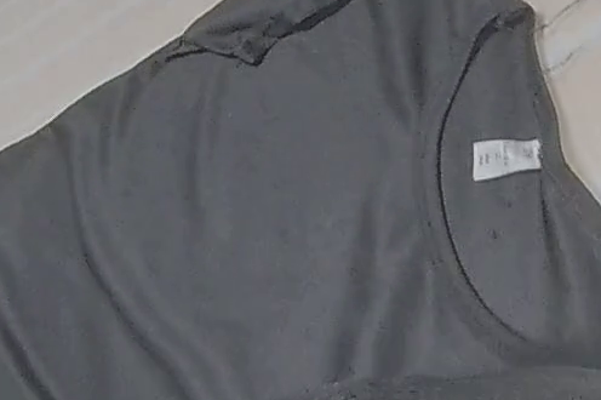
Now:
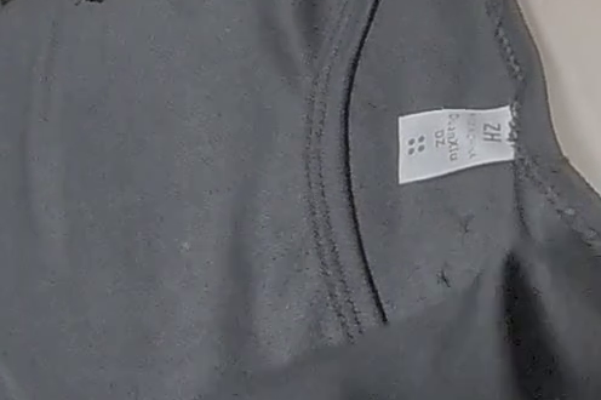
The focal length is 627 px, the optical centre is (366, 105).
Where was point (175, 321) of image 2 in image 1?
[317, 269]
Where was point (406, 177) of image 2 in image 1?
[476, 177]
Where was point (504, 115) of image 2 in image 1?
[535, 144]
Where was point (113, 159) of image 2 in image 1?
[271, 170]
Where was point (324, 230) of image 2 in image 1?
[424, 209]
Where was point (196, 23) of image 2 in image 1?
[337, 85]
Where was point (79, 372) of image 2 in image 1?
[238, 308]
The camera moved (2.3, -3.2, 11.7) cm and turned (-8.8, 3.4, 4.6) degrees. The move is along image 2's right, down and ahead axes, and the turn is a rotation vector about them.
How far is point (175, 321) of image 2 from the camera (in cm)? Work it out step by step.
Same point in image 1: (317, 269)
Lens distortion: too large to triangulate
Depth by eye ≈ 18.3 cm
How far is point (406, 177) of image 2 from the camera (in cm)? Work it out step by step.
Same point in image 1: (476, 177)
Lens distortion: small
With the camera's turn undone = (476, 177) rotated by (8.8, -3.4, -4.6) degrees = (439, 73)
Shift in y = 73 - 177 = -104 px
Pixels from centre = 73 - 105 = -32 px
Depth = (focal length * move down - pixels from centre * move ahead) / shift = (627 * (-3.2) - (-32) * 11.7) / (-104) = (-2006.4 - (-374.4)) / (-104) = -1632 / (-104) = 15.7 cm
